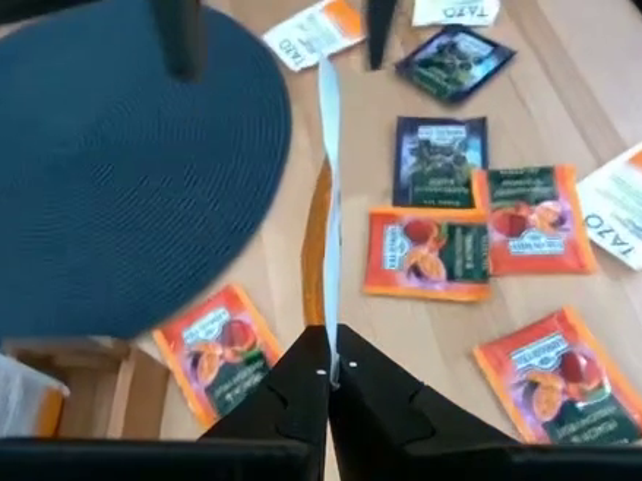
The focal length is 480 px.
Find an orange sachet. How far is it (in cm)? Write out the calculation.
Location: (572, 401)
Edge pixels: (514, 421), (611, 361)
Size in pixels = √((611 - 514)² + (421 - 361)²) = 114 px
True size ≈ 6.4 cm
Depth = focal length × true size / size in pixels = 480 × 6.4 / 114 = 26.9 cm
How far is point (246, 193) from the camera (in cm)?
35.1
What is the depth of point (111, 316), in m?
0.321
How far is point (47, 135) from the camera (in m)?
0.411
